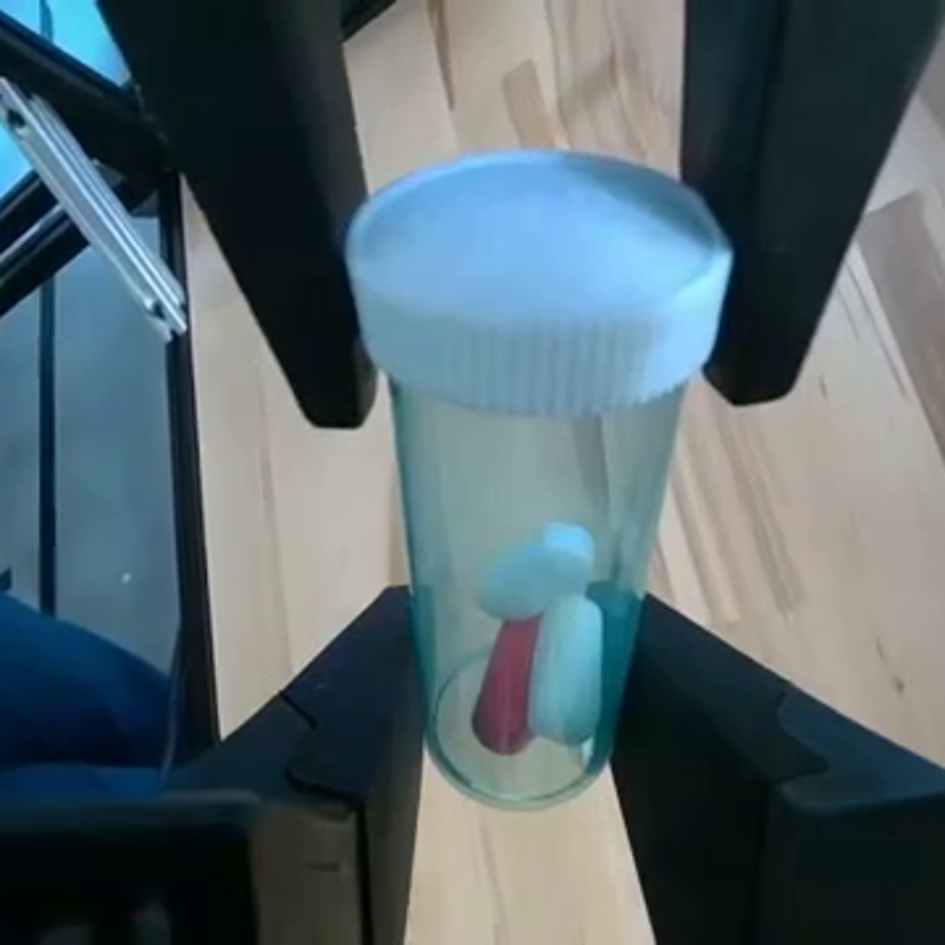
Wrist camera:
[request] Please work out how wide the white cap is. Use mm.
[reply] Around 27 mm.
